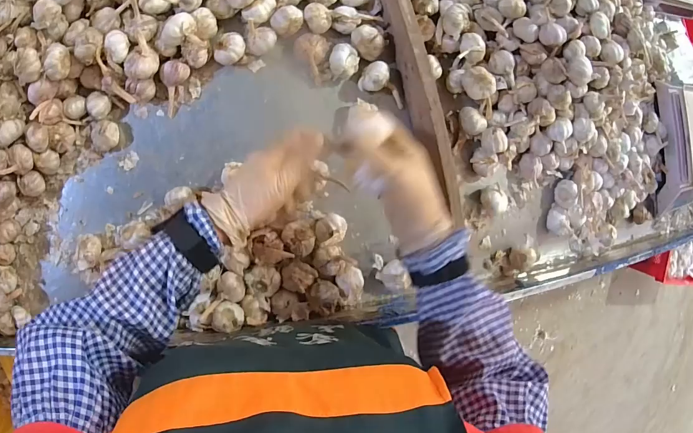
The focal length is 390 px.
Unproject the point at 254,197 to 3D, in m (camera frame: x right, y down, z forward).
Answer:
(-0.086, -0.018, 0.354)

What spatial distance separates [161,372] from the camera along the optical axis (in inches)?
9.66

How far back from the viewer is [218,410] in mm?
208

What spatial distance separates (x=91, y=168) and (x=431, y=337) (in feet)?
1.775

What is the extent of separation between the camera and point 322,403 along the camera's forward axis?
23.0 centimetres

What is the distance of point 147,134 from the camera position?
19.88 inches

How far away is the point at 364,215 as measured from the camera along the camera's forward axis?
1.909 ft

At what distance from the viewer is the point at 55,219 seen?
0.492m

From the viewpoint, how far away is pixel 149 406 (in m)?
0.204

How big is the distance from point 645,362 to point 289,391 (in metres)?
2.967

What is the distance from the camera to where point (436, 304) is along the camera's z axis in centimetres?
40.4

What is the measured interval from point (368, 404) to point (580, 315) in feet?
7.408

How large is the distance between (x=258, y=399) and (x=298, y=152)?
23.8 cm

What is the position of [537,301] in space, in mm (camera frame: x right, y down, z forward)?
(1064, 461, 1899)

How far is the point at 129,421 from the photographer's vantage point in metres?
0.196

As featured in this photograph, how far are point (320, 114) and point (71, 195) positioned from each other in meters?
0.415

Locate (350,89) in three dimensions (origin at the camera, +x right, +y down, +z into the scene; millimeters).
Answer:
(9, -187, 546)

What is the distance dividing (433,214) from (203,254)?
0.238 metres
